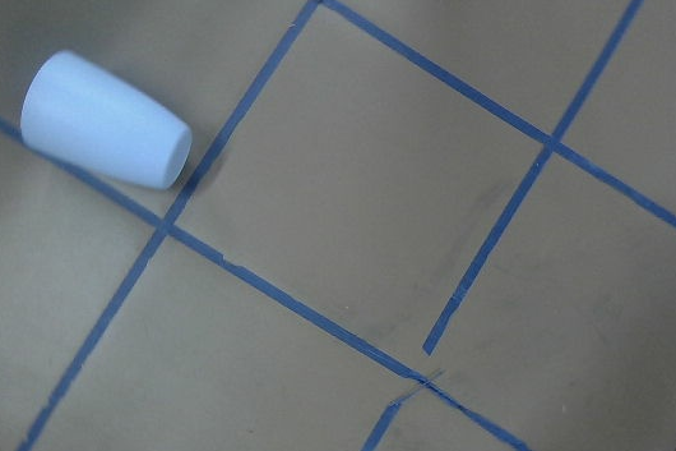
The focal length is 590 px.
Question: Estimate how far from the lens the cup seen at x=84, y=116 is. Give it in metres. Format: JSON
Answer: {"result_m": 0.431}

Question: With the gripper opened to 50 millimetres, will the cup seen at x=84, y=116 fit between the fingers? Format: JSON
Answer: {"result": false}

